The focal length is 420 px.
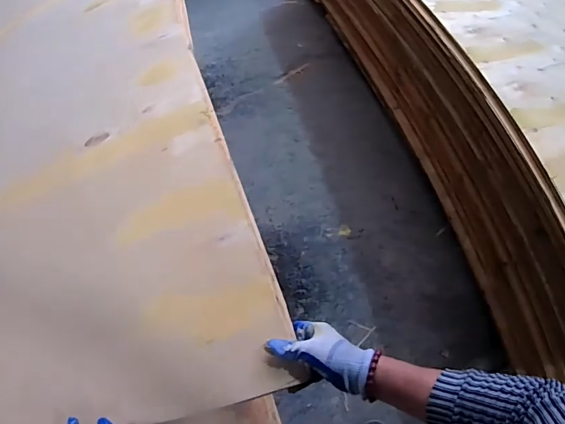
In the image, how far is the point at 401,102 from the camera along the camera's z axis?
1.584 m

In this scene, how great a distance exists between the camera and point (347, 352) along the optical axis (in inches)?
18.79

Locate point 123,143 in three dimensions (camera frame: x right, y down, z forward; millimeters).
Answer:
(-299, -126, 745)

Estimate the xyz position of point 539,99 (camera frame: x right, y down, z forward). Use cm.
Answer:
(64.6, -25.2, 87.9)

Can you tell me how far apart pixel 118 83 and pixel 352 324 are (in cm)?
108.7

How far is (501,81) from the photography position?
0.911 meters

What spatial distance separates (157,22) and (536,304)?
1.195m

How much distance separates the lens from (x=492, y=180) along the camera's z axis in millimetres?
1040

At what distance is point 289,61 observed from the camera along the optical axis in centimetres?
205.8

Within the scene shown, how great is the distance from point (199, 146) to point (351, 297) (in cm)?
93.7

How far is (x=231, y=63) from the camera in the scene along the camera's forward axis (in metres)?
2.101

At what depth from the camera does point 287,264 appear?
1.557 meters

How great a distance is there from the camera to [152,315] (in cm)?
57.0

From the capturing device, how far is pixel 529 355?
1.022 metres

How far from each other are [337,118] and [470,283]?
0.969 metres

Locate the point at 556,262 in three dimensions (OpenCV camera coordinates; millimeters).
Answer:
(620, 132, 803)
